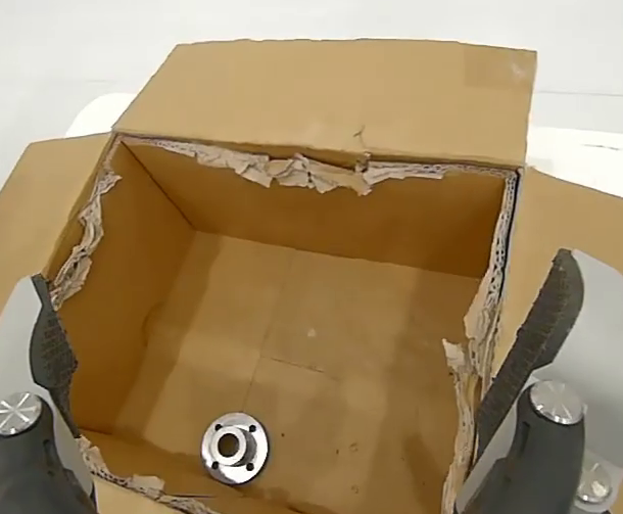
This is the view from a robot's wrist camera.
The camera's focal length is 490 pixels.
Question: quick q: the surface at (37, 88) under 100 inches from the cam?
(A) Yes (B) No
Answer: A

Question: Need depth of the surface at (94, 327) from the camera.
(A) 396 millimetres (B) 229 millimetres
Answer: A

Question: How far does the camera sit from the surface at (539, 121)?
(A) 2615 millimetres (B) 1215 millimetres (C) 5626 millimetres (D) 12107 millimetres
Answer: B

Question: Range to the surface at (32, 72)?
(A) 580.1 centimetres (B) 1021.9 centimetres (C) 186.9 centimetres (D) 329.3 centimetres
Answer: C

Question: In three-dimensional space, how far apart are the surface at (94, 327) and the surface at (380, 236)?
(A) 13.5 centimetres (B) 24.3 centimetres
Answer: B

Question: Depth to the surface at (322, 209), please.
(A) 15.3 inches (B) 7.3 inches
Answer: A

